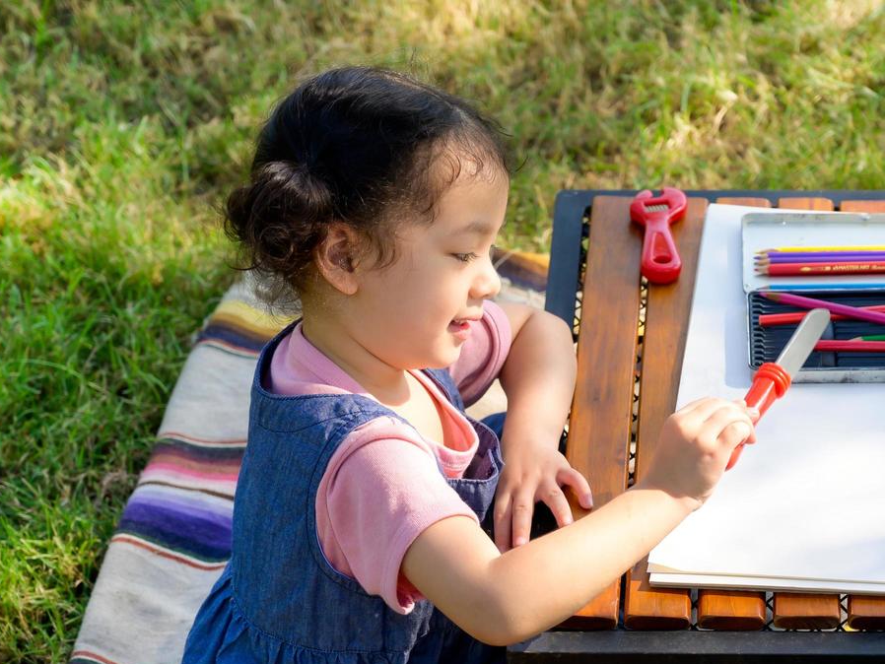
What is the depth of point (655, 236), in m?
3.004
